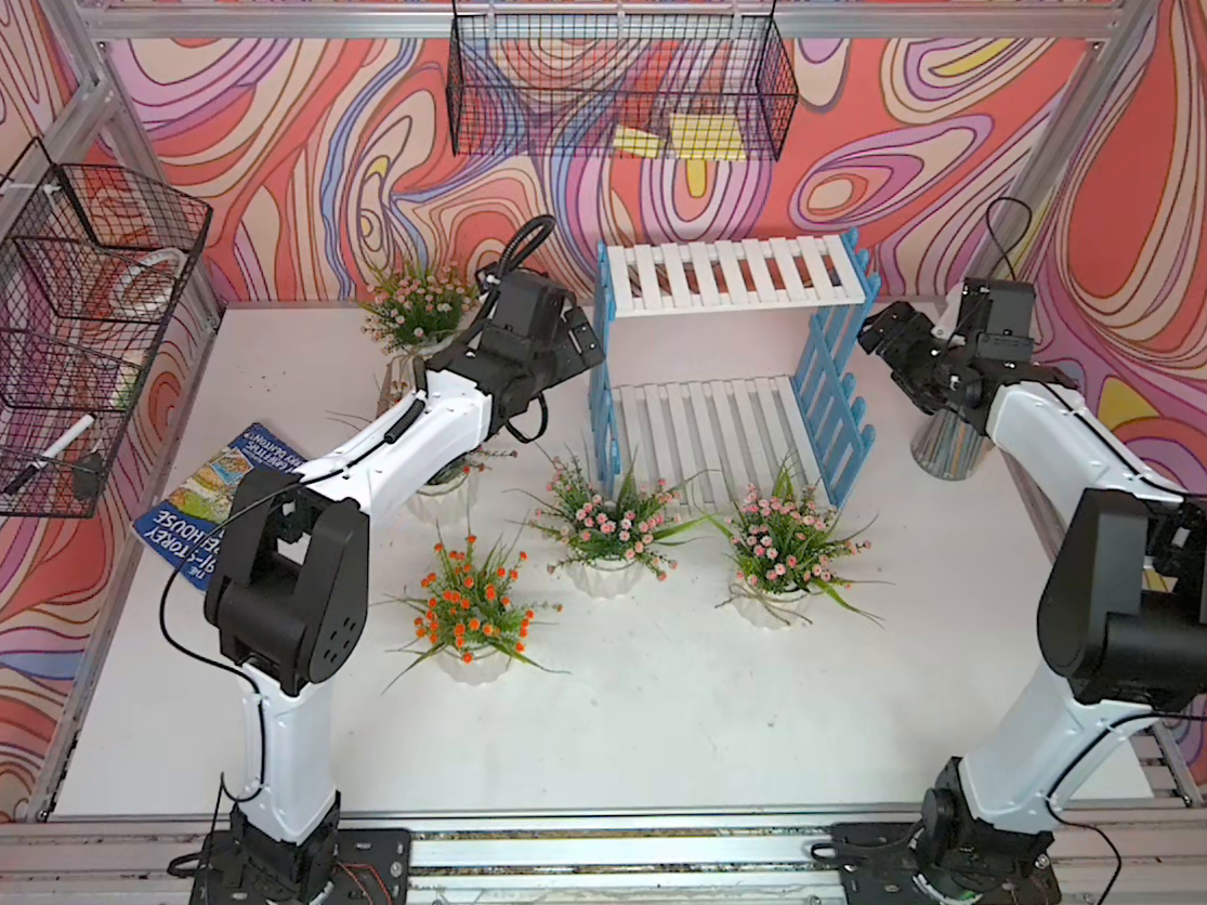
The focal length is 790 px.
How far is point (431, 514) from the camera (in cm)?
96.2
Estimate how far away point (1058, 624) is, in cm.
53.1
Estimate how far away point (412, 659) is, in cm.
74.5
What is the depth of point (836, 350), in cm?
97.0
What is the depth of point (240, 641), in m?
0.533
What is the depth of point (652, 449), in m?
1.045
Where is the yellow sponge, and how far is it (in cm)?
(690, 142), 85.0 cm
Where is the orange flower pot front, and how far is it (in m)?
(463, 620), 0.752 m
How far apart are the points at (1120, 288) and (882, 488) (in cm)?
35.9
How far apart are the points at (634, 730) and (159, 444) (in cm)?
74.5
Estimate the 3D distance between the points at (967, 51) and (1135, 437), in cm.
50.5
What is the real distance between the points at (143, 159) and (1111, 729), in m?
1.162
